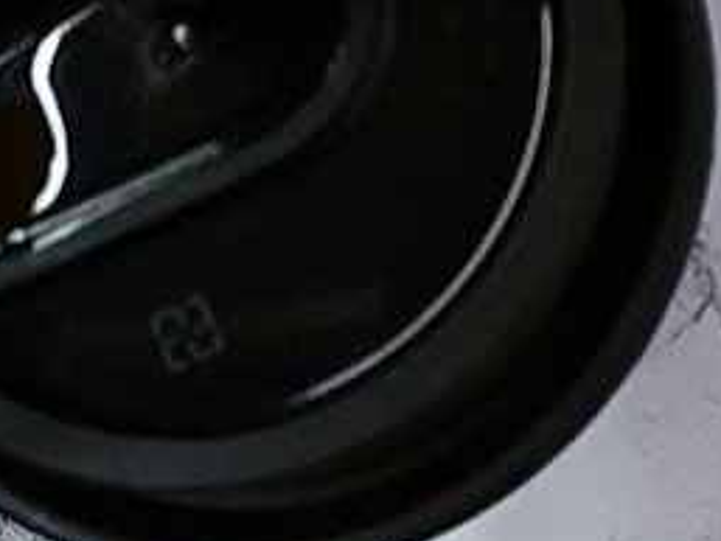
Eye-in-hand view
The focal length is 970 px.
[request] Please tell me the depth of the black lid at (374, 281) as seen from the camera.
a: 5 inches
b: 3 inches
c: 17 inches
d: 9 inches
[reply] b
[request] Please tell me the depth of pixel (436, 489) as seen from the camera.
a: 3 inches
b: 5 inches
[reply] a
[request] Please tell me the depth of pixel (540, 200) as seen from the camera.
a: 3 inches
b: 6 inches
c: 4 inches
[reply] a
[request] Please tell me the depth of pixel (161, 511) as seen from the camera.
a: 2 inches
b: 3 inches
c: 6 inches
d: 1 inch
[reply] b
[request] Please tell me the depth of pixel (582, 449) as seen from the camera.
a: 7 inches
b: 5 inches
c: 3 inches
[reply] a
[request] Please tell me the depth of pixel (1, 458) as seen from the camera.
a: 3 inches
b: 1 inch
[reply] a
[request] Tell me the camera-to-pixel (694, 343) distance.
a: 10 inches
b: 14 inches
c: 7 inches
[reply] c
